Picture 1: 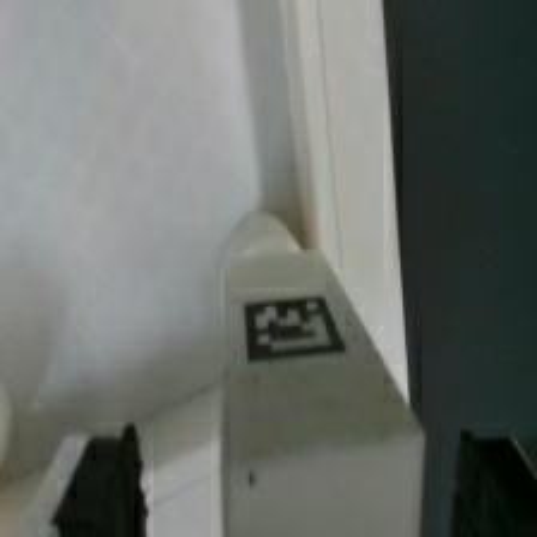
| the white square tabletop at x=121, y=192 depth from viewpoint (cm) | 14.0 |
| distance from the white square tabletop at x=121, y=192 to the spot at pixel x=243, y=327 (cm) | 7.6 |
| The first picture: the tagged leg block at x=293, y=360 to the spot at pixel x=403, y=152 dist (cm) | 10.5 |
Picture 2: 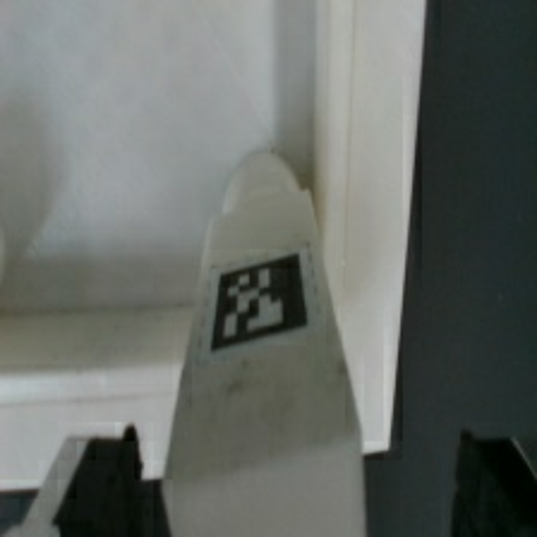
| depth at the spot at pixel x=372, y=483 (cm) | 18.6 |
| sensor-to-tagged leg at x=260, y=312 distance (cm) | 8.4 |
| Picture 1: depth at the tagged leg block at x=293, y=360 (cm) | 7.6 |
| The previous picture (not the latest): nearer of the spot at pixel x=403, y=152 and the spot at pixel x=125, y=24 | spot at pixel x=125, y=24 |
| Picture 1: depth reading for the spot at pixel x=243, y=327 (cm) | 8.7 |
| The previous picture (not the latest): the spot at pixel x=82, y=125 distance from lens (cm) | 13.5 |
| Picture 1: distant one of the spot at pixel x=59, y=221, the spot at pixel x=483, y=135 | spot at pixel x=483, y=135 |
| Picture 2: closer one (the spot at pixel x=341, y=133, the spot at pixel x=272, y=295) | spot at pixel x=272, y=295 |
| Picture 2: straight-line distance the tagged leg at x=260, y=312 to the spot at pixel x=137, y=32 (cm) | 8.2 |
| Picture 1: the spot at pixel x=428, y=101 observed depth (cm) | 15.8 |
